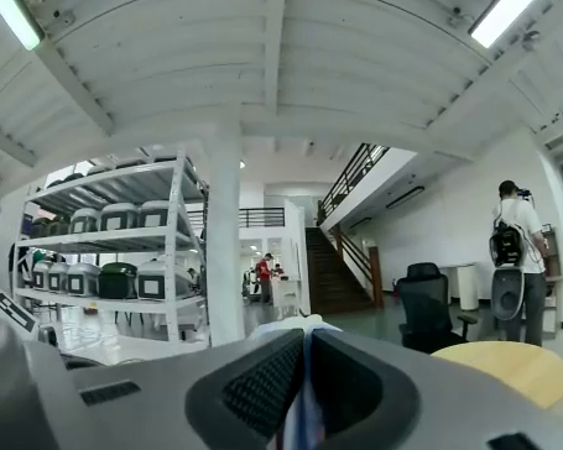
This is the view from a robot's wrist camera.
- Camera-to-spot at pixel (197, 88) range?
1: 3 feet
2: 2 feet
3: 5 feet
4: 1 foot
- 3
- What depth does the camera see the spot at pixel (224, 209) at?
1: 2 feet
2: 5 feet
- 2
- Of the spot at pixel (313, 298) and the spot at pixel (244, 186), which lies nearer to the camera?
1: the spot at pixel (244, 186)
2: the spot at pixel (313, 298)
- 2
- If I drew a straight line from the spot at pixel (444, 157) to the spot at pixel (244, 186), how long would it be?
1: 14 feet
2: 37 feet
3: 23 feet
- 3
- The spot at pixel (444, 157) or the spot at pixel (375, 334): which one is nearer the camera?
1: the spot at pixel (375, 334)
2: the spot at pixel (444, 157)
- 1
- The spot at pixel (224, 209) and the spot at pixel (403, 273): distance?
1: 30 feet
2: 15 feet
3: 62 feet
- 2
